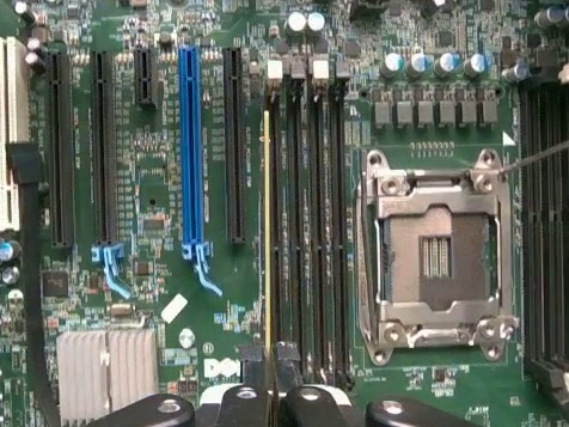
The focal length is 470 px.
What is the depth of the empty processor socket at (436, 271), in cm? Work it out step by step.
True span ≈ 8.3 cm
Edges: (433, 171), (439, 346)
Span in the image = sqrt((439 - 433)^2 + (346 - 171)^2) = 175 px
Depth = focal length * true span / span in the image = 470 * 8.3 / 175 = 22.3 cm
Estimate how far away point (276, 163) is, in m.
0.223
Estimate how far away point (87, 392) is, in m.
0.213
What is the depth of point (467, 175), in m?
0.224
